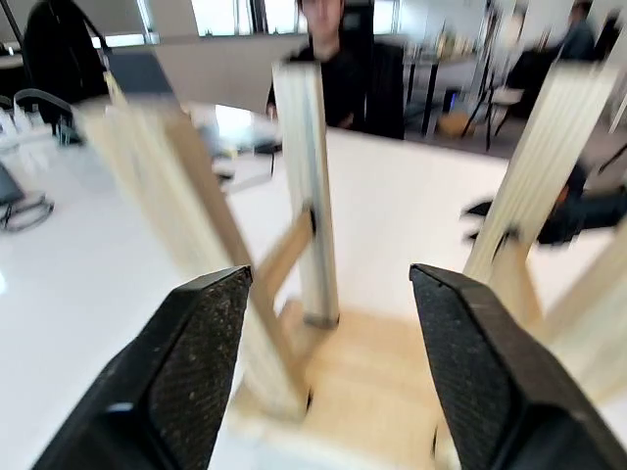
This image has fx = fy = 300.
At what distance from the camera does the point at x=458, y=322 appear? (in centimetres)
6.7
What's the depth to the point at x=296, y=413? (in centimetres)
25.3
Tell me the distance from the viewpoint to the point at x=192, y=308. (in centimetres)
6.7
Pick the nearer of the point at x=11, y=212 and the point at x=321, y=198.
point at x=321, y=198
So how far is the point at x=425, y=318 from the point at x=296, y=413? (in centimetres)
20.8
